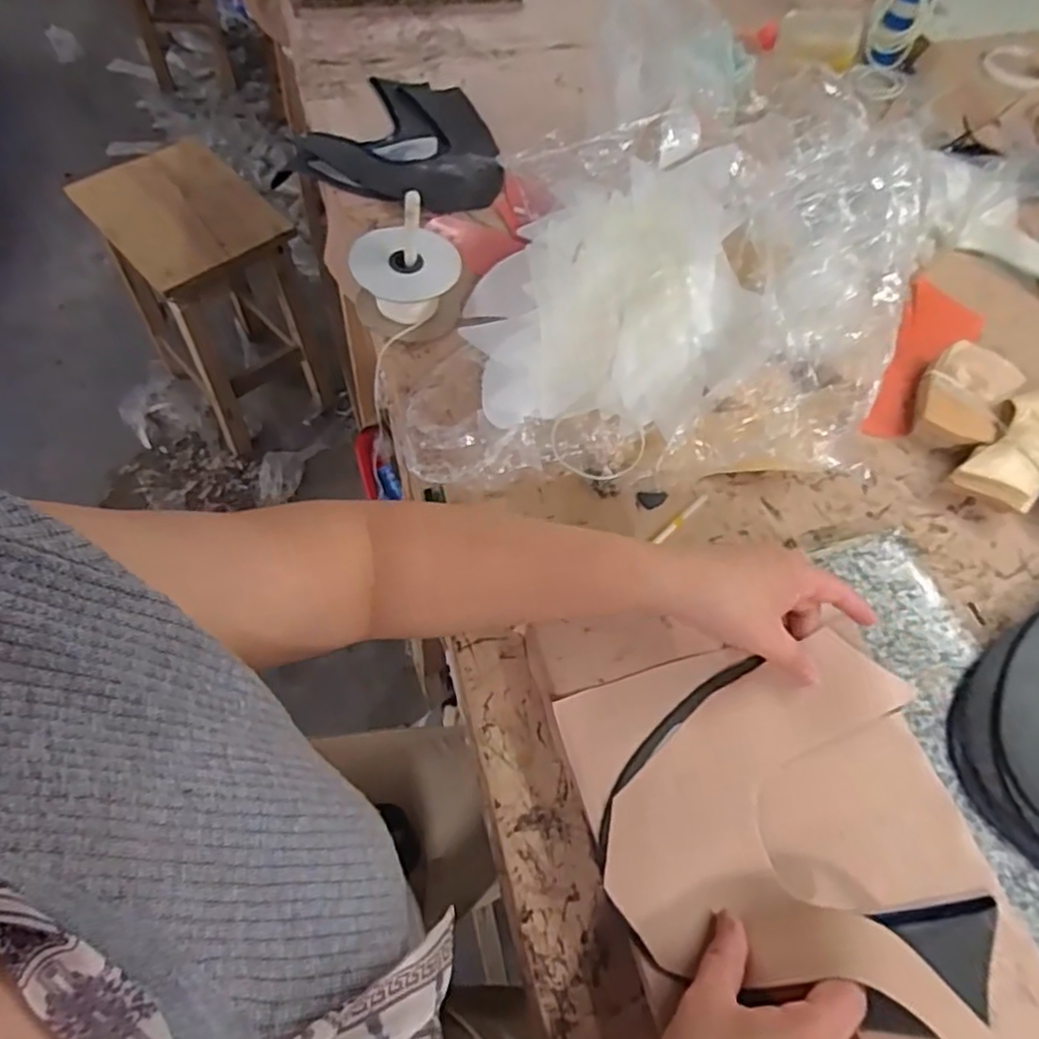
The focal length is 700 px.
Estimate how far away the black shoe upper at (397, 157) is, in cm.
75.7
